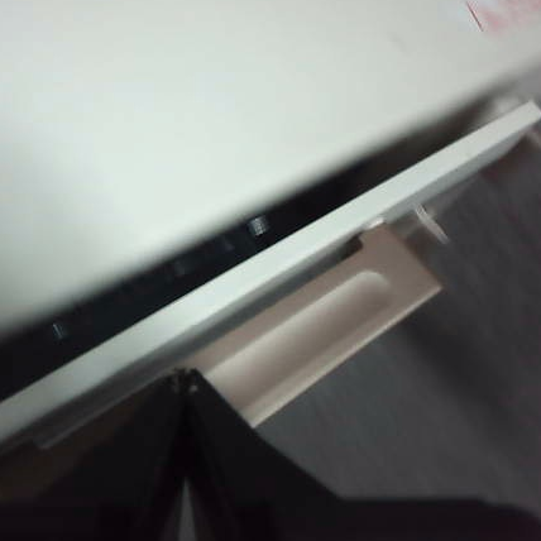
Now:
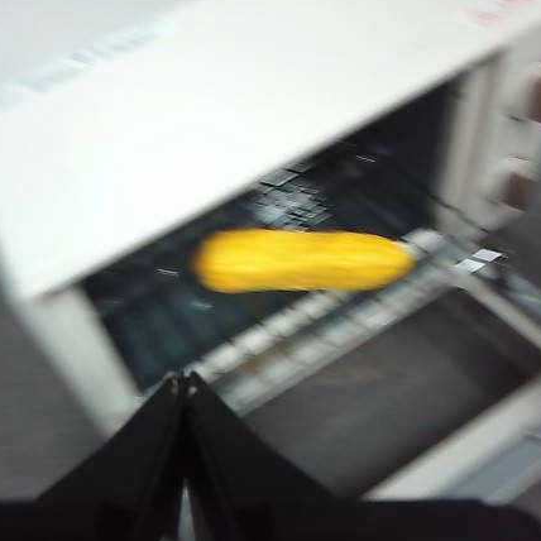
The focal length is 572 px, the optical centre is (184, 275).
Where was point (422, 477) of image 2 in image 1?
out of view
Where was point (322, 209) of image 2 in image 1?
hidden
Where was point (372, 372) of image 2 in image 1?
hidden
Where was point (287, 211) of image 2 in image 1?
hidden
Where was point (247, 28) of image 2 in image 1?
out of view
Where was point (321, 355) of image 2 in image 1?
hidden
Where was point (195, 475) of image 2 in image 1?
on the gripper
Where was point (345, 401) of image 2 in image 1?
hidden
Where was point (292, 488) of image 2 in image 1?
on the gripper
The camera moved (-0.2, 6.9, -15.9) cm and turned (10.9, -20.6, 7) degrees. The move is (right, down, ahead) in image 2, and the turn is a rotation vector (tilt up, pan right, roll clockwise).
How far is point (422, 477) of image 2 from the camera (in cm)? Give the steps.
Same point in image 1: out of view, so can't triangulate
Estimated depth ≈ 33.7 cm
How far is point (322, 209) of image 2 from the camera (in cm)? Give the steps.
Same point in image 1: hidden, so can't triangulate
Estimated depth ≈ 49.2 cm
